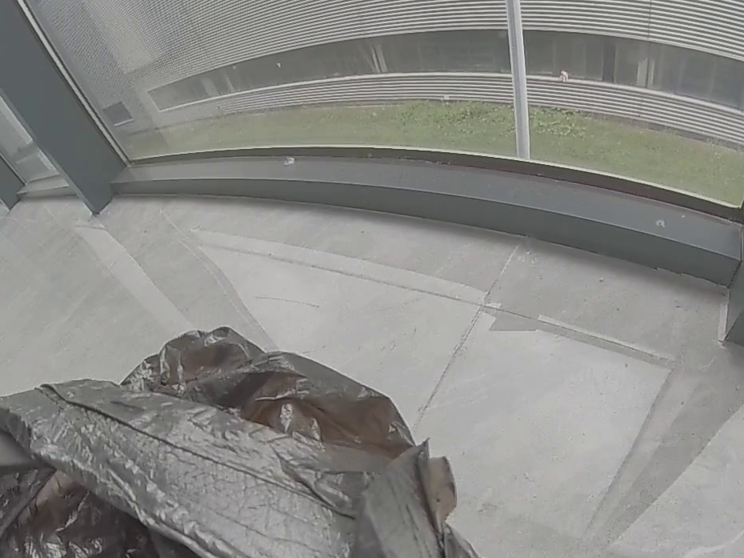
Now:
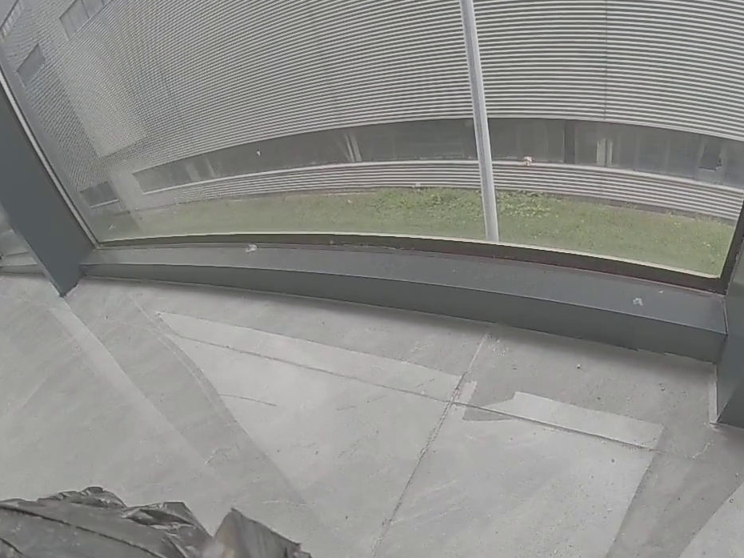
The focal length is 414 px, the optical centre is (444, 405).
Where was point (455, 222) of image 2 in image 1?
[485, 137]
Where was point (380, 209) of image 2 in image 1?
[416, 123]
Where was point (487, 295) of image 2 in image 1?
[519, 209]
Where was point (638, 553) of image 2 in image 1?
[642, 446]
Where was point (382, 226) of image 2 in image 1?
[418, 139]
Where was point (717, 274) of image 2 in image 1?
[738, 204]
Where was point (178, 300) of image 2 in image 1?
[215, 212]
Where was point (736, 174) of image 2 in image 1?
out of view
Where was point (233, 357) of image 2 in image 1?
[274, 264]
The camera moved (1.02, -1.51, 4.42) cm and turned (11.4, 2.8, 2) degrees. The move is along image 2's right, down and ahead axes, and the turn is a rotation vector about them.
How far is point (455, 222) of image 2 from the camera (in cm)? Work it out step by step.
Match in image 1: (485, 137)
Lens distortion: too large to triangulate
Depth by eye ≈ 49.7 cm
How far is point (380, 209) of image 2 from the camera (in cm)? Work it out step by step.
Match in image 1: (416, 123)
Lens distortion: too large to triangulate
Depth by eye ≈ 52.1 cm
